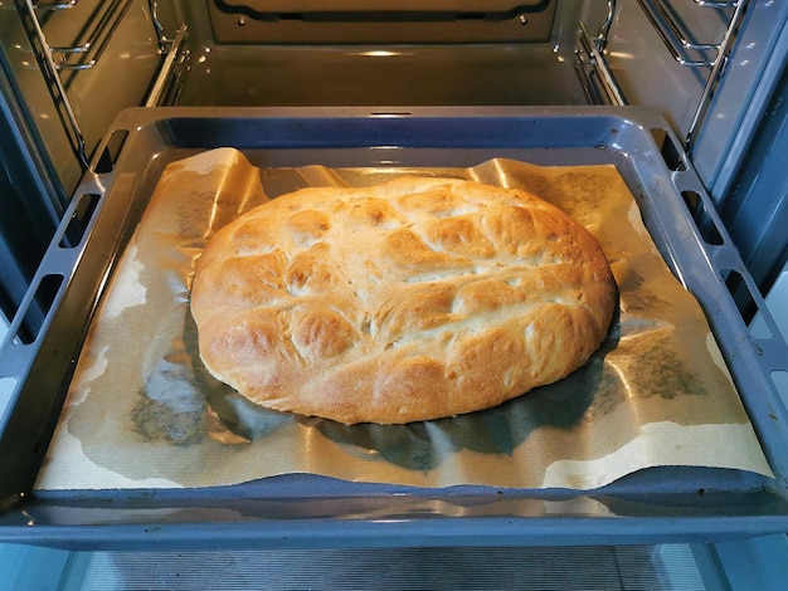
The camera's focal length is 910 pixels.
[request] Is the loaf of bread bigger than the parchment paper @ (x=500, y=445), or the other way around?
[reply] Regardless of how they appear in the image, the bigger of the loaf of bread and the parchment paper @ (x=500, y=445) is the parchment paper.
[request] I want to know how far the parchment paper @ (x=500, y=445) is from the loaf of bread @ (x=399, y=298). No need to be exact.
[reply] Straight-line distance, the parchment paper @ (x=500, y=445) to the loaf of bread @ (x=399, y=298): 0.10 meters.
